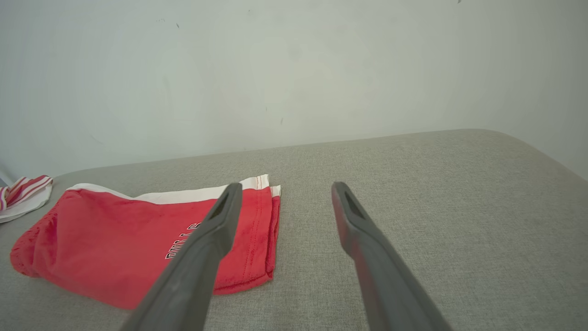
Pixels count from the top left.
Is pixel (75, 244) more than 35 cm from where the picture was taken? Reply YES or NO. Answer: NO
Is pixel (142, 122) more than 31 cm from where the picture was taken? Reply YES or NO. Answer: YES
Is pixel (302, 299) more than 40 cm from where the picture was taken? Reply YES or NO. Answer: NO
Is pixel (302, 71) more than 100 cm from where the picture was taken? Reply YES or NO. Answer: NO
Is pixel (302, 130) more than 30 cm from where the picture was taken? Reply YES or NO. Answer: YES
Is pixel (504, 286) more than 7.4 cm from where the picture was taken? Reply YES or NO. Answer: YES
